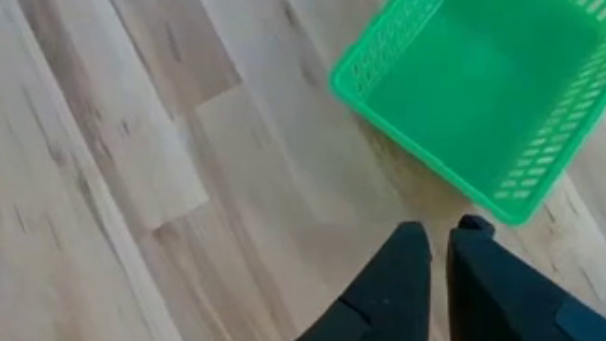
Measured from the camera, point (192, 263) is 32.7 cm away.
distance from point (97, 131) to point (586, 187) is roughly 26.9 cm
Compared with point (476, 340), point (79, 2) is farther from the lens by 26.7 cm.
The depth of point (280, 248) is 32.6 cm.
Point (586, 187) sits 32.3 cm from the camera.
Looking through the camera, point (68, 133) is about 34.0 cm away.
